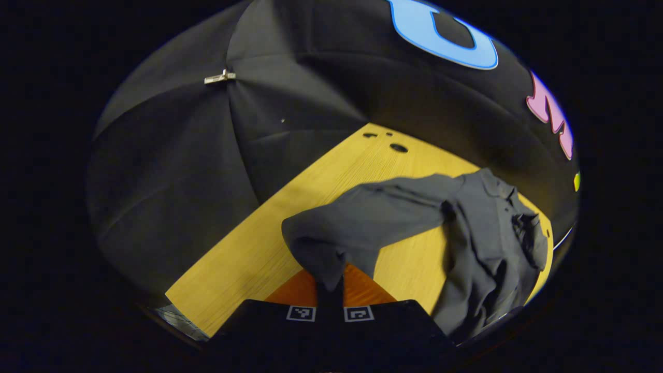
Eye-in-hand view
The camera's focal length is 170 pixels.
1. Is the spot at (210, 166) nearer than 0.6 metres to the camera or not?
yes
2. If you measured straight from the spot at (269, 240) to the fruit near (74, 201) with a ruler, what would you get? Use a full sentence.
I can't tell, because I don't see any fruit.
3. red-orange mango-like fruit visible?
no
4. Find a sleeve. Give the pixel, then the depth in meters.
(331, 233), 0.194 metres
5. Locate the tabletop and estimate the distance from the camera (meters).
(290, 207), 0.247 metres
